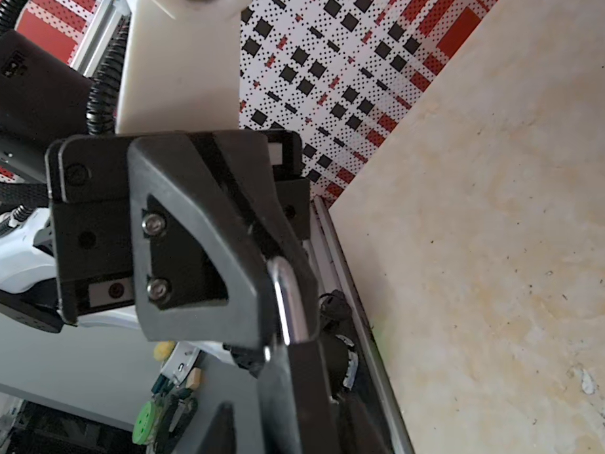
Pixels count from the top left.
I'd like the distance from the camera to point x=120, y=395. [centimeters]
approximately 99.0 cm
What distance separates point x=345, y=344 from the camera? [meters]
approximately 0.514 m
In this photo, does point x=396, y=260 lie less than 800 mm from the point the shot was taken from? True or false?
true
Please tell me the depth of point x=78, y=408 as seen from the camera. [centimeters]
approximately 99.0 cm
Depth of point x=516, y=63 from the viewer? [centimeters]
approximately 50.7 cm
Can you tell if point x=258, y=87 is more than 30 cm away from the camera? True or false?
true
